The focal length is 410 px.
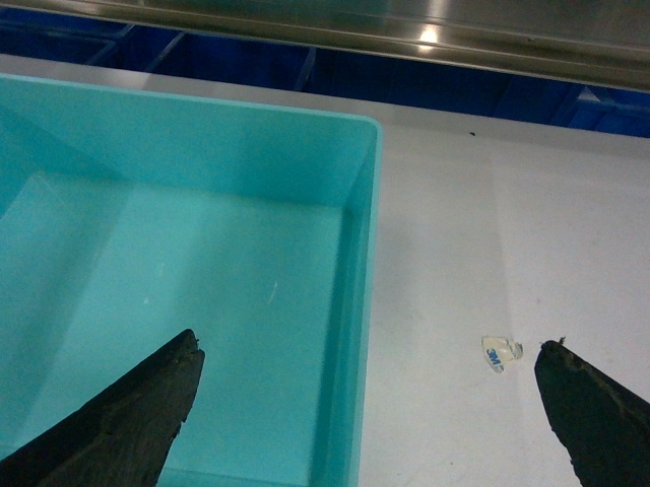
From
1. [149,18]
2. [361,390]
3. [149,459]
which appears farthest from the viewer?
[149,18]

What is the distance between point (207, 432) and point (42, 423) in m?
0.108

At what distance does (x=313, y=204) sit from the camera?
36.7 cm

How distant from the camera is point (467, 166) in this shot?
41.6 centimetres

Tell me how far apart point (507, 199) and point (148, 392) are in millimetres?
386

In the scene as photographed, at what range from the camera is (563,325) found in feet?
1.059

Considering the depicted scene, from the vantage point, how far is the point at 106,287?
12.45 inches

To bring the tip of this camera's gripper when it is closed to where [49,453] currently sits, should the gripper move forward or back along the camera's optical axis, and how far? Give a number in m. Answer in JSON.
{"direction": "back", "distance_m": 0.039}

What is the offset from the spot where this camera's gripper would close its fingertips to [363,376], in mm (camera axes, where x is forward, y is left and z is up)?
(85, -5, -34)

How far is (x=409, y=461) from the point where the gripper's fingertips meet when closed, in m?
0.200

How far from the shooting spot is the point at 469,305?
327mm

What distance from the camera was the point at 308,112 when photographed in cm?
29.1

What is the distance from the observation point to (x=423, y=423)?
0.274 m

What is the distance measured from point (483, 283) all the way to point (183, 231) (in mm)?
257

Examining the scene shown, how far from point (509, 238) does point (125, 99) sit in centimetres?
33.5

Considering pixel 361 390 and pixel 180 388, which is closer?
pixel 180 388

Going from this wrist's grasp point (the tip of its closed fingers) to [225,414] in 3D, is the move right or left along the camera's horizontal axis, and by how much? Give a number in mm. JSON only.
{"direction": "left", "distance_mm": 81}

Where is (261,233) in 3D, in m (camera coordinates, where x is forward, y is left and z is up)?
(0.349, 0.062, 0.015)

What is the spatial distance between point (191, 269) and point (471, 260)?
235 millimetres

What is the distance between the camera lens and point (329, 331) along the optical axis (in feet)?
1.010

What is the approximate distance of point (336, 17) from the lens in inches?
14.05

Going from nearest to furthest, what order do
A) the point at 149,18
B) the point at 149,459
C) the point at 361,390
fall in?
the point at 149,459 → the point at 361,390 → the point at 149,18

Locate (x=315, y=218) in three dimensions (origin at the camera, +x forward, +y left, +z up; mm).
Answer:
(361, 16, 29)

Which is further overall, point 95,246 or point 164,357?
point 95,246

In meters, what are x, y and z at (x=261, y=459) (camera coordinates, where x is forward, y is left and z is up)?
(0.258, 0.046, -0.132)

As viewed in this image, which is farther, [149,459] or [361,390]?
[361,390]
